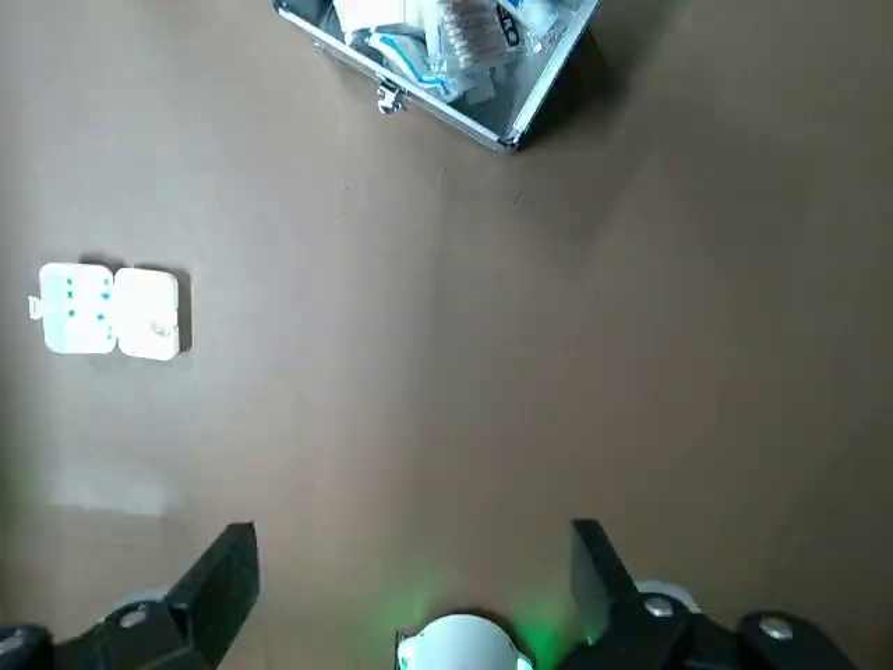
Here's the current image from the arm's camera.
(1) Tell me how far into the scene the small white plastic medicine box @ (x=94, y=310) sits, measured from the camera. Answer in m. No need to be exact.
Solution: 0.67m.
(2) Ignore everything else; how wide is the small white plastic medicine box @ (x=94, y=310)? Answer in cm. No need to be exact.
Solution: Just about 10cm.
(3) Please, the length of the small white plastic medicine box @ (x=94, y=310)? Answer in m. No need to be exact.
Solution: around 0.19m
